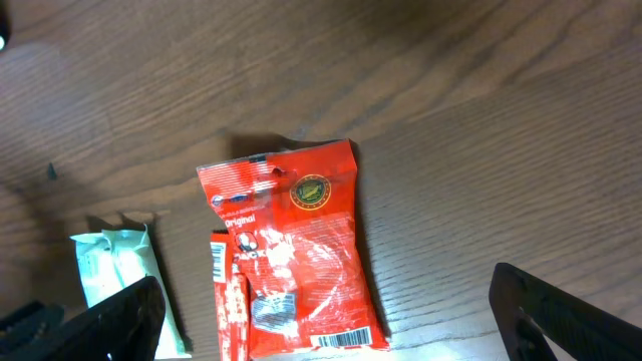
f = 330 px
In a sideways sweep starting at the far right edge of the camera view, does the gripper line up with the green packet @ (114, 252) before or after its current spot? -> after
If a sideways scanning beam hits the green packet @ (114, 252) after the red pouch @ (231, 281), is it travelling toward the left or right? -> left
